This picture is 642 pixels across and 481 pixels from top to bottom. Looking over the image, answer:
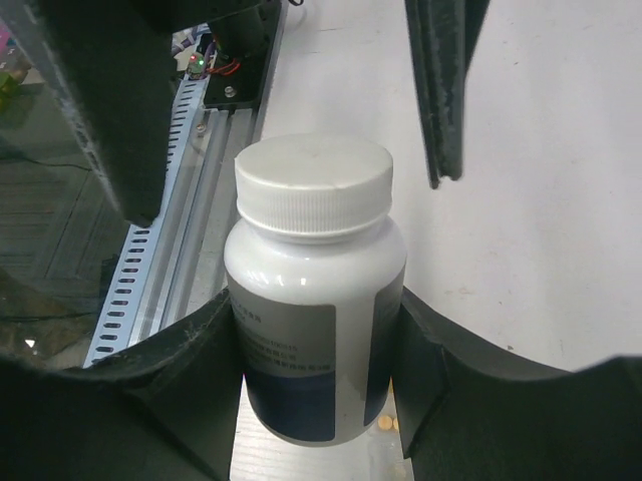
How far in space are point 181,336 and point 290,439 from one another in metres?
0.053

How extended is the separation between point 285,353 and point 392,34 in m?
0.471

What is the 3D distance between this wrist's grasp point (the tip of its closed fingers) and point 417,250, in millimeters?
207

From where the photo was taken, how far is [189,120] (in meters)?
0.463

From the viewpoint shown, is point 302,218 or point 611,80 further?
point 611,80

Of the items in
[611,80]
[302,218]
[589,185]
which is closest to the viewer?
[302,218]

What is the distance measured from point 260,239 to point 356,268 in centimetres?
2.5

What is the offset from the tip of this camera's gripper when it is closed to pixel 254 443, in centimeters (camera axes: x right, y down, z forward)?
(-5.0, 13.3, 14.1)

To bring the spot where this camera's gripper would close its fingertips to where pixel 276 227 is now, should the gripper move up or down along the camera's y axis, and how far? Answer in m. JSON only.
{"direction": "up", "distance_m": 0.021}

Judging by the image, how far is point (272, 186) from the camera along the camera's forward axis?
85 mm

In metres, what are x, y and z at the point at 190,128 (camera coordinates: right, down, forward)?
(-0.156, -0.135, 0.457)

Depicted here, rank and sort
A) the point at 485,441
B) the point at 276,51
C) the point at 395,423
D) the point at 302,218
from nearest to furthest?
the point at 485,441 → the point at 302,218 → the point at 395,423 → the point at 276,51

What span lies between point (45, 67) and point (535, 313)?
323 millimetres

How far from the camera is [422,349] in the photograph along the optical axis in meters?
0.094

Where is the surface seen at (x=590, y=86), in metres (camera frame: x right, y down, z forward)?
(0.268, -0.157, 0.386)

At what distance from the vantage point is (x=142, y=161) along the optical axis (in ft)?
0.385

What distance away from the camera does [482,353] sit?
0.264 ft

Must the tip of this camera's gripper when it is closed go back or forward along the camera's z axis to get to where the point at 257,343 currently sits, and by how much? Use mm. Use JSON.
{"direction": "back", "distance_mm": 45}

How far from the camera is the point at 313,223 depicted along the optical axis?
0.283 ft

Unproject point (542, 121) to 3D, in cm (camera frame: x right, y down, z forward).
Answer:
(21.4, -11.8, 37.6)

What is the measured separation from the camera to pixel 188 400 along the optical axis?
8.0cm

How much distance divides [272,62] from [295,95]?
69mm

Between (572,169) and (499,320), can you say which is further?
(572,169)

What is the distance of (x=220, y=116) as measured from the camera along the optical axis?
1.502 ft

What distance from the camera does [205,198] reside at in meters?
0.407

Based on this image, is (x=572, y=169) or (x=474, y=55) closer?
(x=572, y=169)

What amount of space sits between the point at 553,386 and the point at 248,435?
0.964 feet
